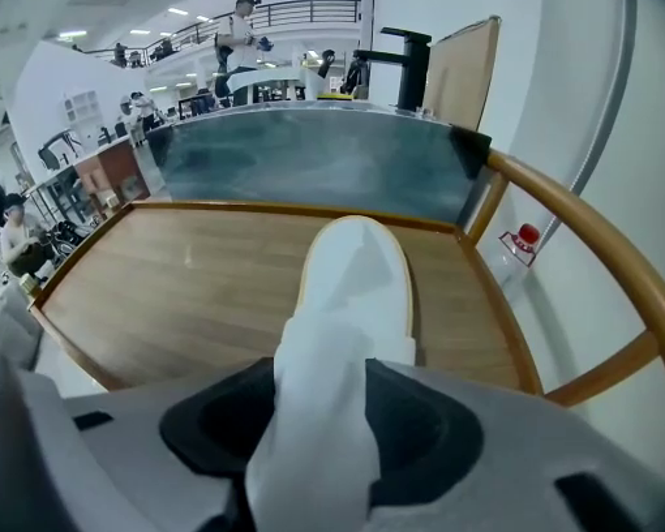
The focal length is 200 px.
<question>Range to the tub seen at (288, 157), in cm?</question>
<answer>around 24.5 centimetres</answer>
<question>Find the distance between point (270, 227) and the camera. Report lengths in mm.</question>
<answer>around 275 millimetres</answer>
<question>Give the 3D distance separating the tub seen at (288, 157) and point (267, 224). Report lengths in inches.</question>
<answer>around 4.0 inches</answer>
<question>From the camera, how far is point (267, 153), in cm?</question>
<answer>around 24.1 centimetres</answer>
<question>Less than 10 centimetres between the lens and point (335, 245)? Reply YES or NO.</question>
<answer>NO</answer>
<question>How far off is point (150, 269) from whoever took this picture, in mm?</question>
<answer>around 200 millimetres</answer>
